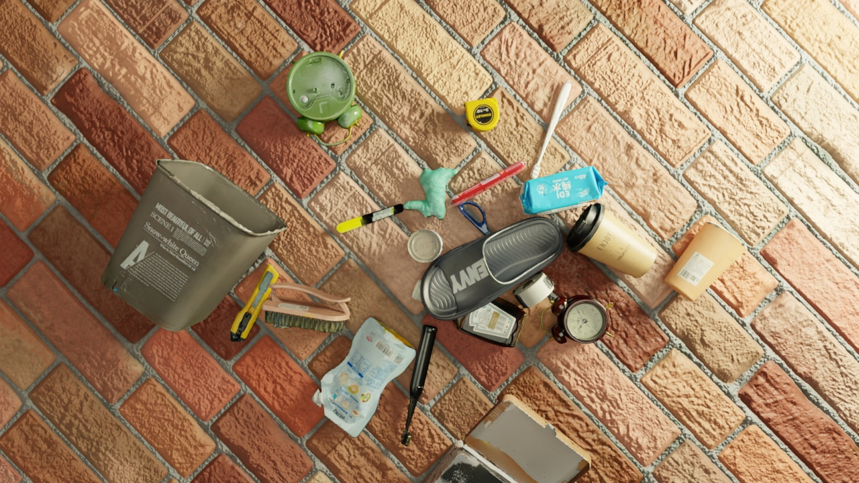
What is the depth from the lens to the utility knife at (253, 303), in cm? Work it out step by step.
Opposite edges: (273, 266), (233, 341)
True span across the view ≈ 14.9 cm
Apparent span = √((273 - 233)² + (341 - 266)²) = 85 px
Focal length ≈ 620 px
Distance = focal length · true span / apparent span = 620 · 14.9 / 85 = 108.7 cm
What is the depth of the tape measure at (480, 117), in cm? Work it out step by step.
Opposite edges: (465, 114), (499, 114)
True span across the view ≈ 5.9 cm
Apparent span = 499 - 465 = 34 px
Distance = focal length · true span / apparent span = 620 · 5.9 / 34 = 107.6 cm
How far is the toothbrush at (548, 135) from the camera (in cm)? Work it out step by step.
Opposite edges: (568, 80), (533, 178)
True span across the view ≈ 18.1 cm
Apparent span = √((568 - 533)² + (178 - 80)²) = 104 px
Distance = focal length · true span / apparent span = 620 · 18.1 / 104 = 107.9 cm
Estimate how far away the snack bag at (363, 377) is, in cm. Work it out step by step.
Opposite edges: (395, 332), (329, 419)
True span across the view ≈ 18.9 cm
Apparent span = √((395 - 329)² + (419 - 332)²) = 109 px
Distance = focal length · true span / apparent span = 620 · 18.9 / 109 = 107.5 cm
